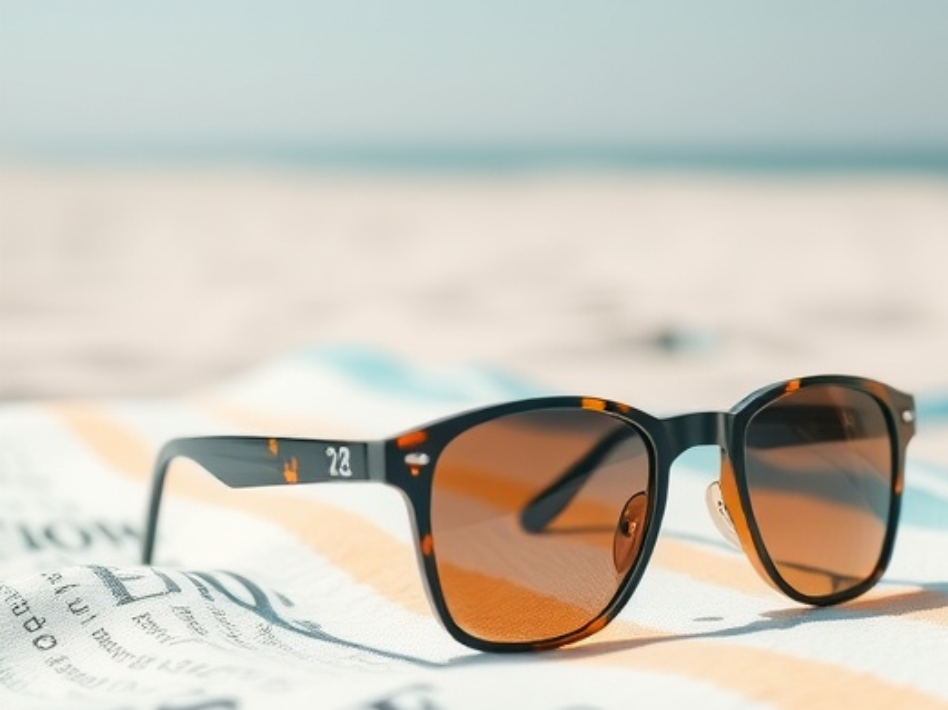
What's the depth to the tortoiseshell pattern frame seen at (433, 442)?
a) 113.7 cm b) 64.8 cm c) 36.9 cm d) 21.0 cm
c
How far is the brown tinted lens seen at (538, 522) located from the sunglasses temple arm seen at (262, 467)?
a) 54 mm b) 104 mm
a
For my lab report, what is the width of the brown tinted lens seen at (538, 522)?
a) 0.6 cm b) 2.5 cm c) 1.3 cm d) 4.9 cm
d
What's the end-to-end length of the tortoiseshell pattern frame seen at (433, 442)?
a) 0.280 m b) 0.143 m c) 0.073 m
b
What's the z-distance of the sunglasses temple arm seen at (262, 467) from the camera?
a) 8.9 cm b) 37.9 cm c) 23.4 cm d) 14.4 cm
b
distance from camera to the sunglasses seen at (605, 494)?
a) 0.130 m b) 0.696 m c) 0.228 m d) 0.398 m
d
